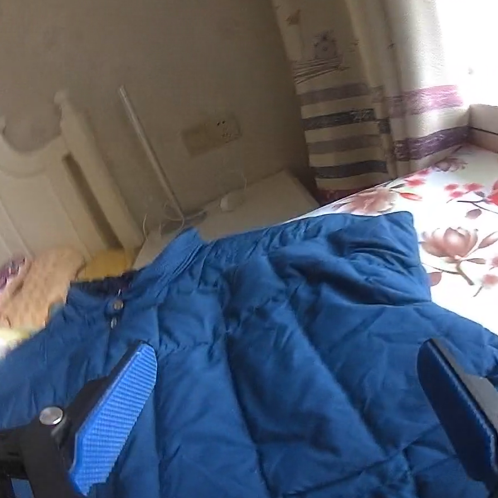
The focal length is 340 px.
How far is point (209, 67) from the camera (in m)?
0.917
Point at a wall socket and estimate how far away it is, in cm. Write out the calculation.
Pixel: (212, 134)
Edge pixels: (185, 145), (238, 123)
Size in pixels = sqrt((238 - 185)^2 + (145 - 123)^2) = 57 px
Real size ≈ 17.8 cm
Depth = focal length * real size / size in pixels = 340 * 17.8 / 57 = 106.2 cm
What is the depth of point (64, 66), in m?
0.803
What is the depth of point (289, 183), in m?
0.979
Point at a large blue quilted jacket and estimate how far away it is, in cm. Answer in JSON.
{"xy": [289, 468], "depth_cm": 12.6}
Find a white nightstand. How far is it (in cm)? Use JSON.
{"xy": [277, 199], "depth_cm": 90.5}
